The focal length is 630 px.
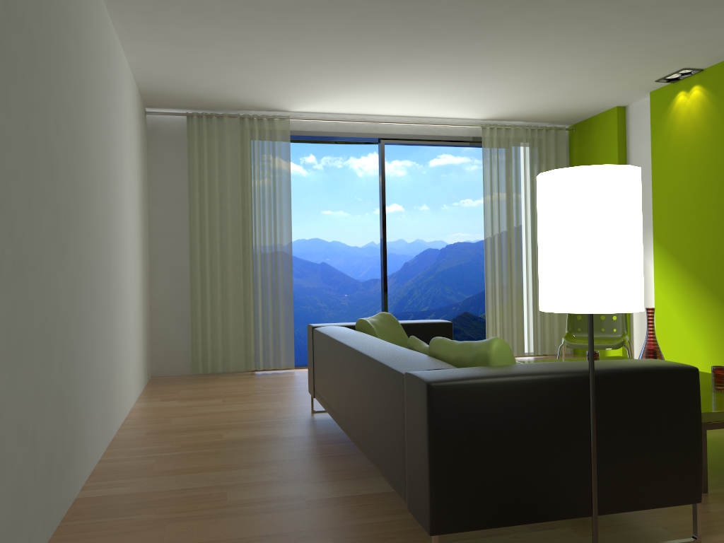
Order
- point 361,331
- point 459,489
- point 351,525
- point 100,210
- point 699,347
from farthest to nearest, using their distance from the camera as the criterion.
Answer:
point 699,347 > point 361,331 > point 100,210 > point 351,525 > point 459,489

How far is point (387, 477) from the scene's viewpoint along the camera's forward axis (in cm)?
244

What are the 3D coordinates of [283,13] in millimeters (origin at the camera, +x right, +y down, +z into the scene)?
(-501, -1641, 3982)

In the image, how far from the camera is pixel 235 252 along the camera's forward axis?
6.25 metres

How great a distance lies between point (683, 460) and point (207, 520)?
1.78 m

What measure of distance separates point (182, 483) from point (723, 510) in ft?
7.62

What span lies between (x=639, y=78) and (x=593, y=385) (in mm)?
4576

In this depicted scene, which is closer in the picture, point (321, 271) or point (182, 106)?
point (182, 106)

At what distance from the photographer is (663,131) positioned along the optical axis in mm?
5753

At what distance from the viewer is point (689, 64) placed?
5146mm

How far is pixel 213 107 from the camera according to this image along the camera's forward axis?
6.14 metres

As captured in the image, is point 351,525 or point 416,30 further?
point 416,30

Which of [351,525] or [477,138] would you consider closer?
[351,525]

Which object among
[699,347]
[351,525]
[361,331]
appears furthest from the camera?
[699,347]

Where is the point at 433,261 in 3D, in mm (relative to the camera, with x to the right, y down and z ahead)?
(1476, -213, 13024)

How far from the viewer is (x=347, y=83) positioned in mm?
5477

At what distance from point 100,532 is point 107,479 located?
0.67m

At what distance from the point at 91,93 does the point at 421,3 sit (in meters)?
2.02

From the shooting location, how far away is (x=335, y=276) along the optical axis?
12.9 metres

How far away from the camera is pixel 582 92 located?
5880 mm

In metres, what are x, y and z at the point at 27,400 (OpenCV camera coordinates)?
(-1.12, 0.43, 2.10)

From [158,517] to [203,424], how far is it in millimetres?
1609

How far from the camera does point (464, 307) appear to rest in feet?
42.4
